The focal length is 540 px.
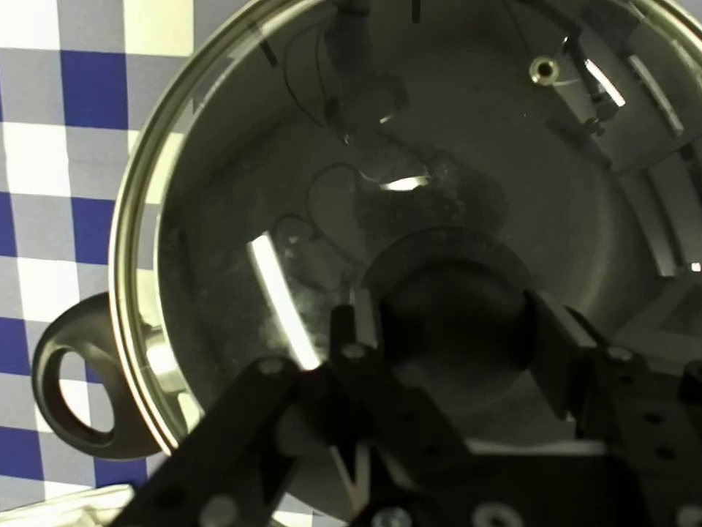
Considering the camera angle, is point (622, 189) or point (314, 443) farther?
point (622, 189)

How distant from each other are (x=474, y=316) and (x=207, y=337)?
4.42 inches

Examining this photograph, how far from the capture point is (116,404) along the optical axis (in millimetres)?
248

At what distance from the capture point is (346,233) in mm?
207

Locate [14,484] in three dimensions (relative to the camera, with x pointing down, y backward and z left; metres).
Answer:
(0.166, -0.402, 0.252)

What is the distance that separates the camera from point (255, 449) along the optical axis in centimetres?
9.6

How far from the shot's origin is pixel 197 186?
20.6 cm

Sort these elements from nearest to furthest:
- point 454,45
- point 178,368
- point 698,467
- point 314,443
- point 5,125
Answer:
point 698,467 → point 314,443 → point 454,45 → point 178,368 → point 5,125

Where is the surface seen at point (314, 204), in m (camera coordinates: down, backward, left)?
(-0.023, -0.207, 0.014)

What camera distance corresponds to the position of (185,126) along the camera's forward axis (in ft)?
0.657

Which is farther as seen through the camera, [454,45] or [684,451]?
[454,45]

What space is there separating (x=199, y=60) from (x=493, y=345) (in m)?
0.142

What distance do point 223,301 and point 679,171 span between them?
0.177 meters

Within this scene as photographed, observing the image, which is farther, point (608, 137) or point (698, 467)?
point (608, 137)

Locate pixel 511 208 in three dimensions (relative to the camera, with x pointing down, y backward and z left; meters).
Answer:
(-0.021, -0.205, -0.061)

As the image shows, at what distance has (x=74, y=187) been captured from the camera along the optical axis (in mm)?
334

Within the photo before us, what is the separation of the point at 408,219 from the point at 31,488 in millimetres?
376

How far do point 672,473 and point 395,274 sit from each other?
94 mm

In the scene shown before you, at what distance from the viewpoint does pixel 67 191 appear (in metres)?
0.336

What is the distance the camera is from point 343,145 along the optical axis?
0.203 metres

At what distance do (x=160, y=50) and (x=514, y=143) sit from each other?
0.214 metres

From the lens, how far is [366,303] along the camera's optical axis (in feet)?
0.500

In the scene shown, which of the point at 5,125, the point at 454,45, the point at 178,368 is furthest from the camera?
the point at 5,125
